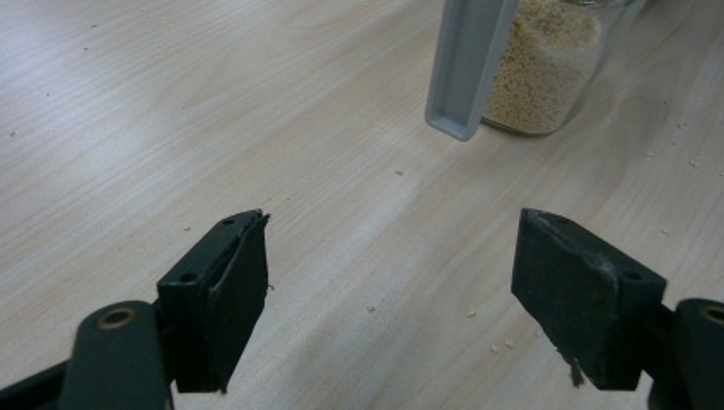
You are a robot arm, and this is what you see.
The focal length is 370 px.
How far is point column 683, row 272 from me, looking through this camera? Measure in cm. 13.7 centimeters
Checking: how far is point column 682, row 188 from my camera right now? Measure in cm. 15.8 centimeters
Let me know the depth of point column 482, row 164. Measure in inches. 6.7 inches
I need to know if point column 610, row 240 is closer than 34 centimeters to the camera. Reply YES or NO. YES
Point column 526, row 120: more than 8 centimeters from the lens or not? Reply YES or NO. YES
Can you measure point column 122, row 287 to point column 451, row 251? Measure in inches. 5.1 inches
